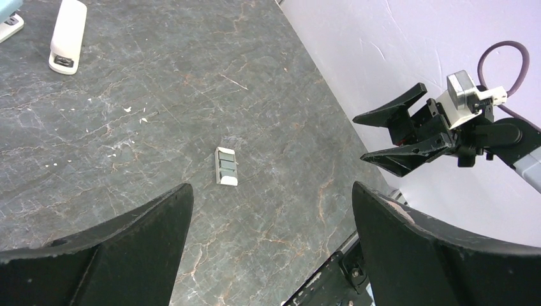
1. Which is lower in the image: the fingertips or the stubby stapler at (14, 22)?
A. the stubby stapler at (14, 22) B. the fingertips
B.
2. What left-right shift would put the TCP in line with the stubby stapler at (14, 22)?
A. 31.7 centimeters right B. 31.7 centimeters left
B.
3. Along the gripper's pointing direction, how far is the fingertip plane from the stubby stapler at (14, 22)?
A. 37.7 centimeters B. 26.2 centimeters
B.
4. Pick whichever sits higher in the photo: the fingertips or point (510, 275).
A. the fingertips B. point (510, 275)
A.
